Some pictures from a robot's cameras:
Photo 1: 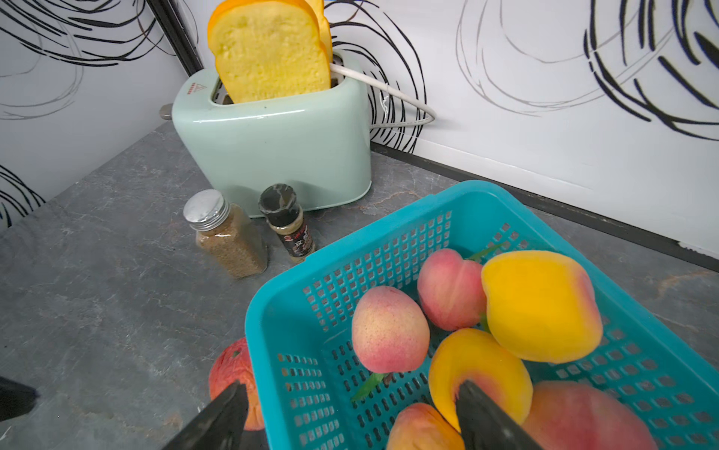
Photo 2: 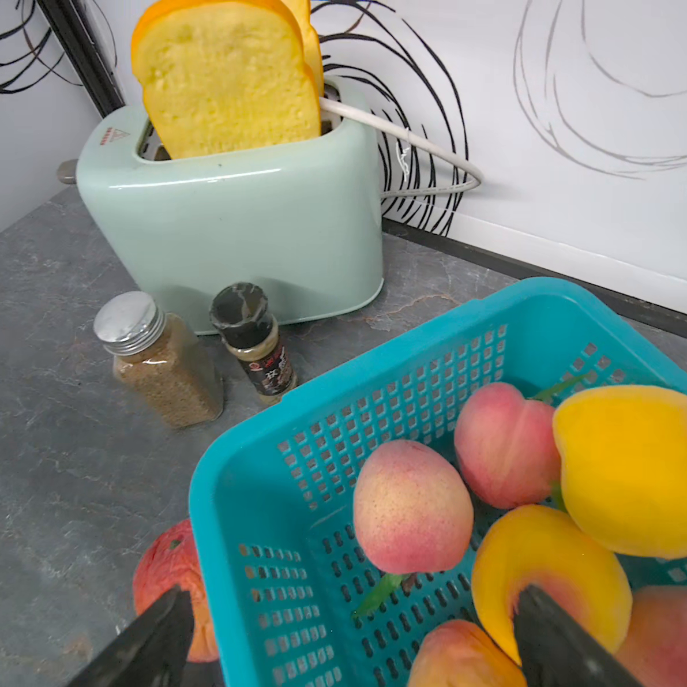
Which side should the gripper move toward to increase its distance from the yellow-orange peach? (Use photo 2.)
Left
